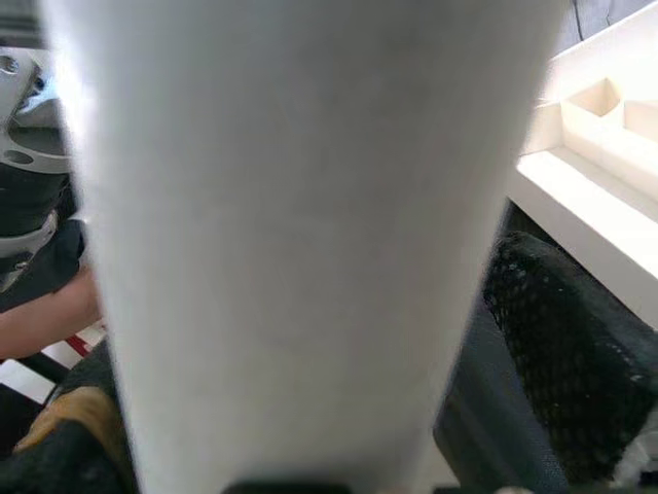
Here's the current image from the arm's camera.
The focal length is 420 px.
### Which one is more distant from the lens: point (355, 261) or point (619, 173)?
point (619, 173)

### Looking at this photo, what's the depth of point (391, 28), in centimeters?
4.5

### distance from camera to point (537, 360), in centimeters?
7.0

### Which is nearest the camera out of point (444, 63) and point (619, 98)?
point (444, 63)

### Report the depth value at point (31, 161). Report lengths in centimeters.
15.8

### how far point (31, 161) from point (619, 98)
Report lengths in centimeters.
29.9

